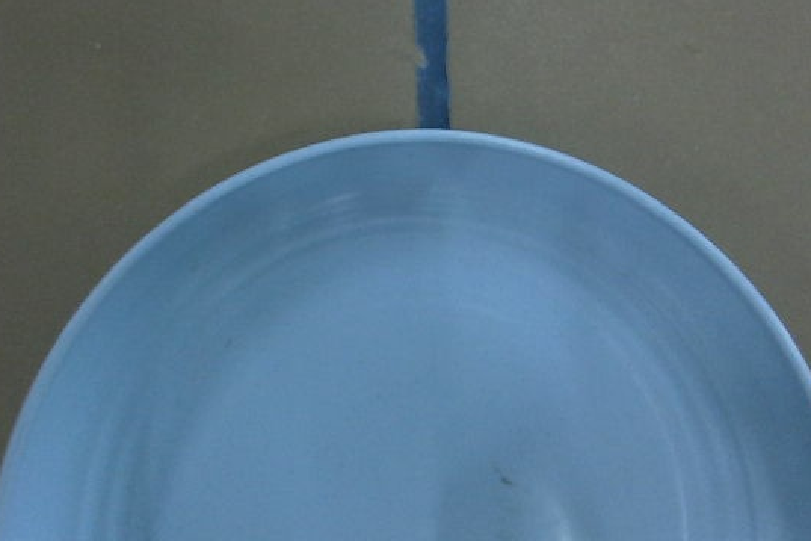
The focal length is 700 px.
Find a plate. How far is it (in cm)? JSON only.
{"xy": [413, 360], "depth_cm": 19.0}
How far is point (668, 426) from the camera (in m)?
0.189
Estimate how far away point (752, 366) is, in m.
0.179
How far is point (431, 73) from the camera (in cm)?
20.6
